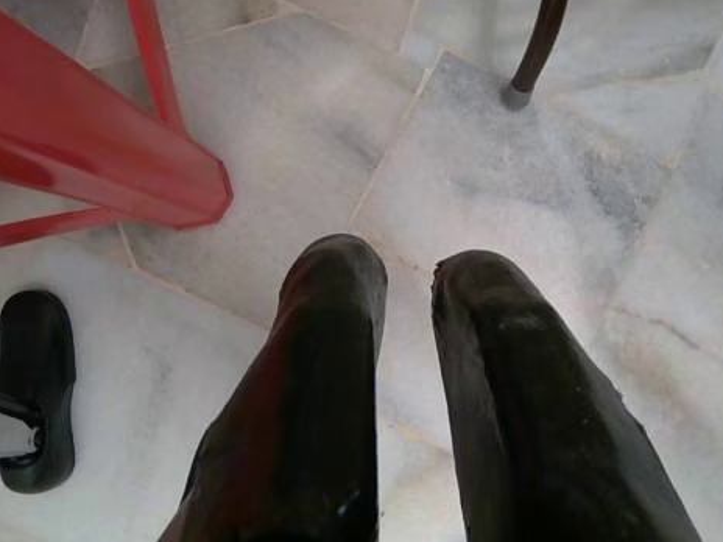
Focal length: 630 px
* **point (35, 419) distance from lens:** 59.9 cm
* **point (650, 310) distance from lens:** 67.0 cm
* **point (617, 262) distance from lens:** 66.7 cm
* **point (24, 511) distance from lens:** 65.8 cm
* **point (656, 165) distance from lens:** 66.4 cm
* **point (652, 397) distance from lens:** 67.5 cm
